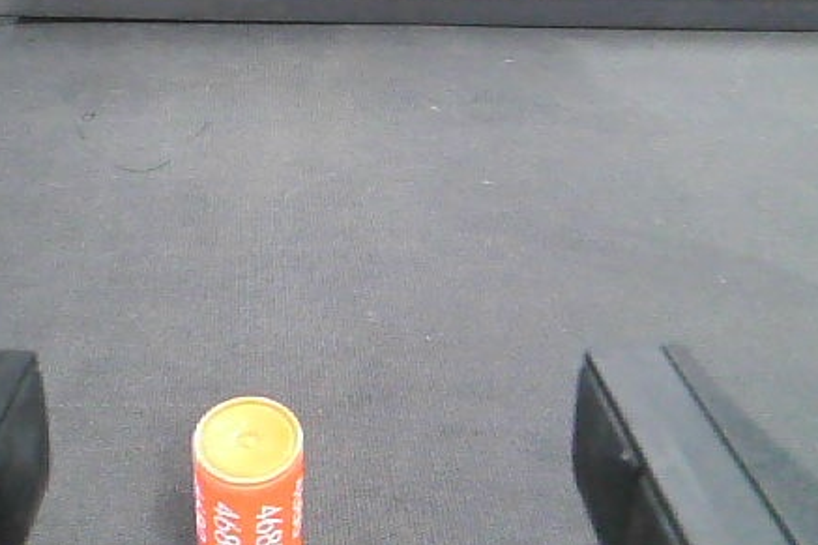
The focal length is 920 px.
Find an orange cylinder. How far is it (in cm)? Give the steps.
Location: (246, 444)
Opposite edges: (195, 500), (302, 500)
Span in the image = 302 - 195 = 107 px
True span ≈ 4.3 cm
Depth = focal length · true span / span in the image = 920 · 4.3 / 107 = 37.0 cm
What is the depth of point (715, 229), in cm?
64.2
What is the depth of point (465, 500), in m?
0.445
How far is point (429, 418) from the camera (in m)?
0.487
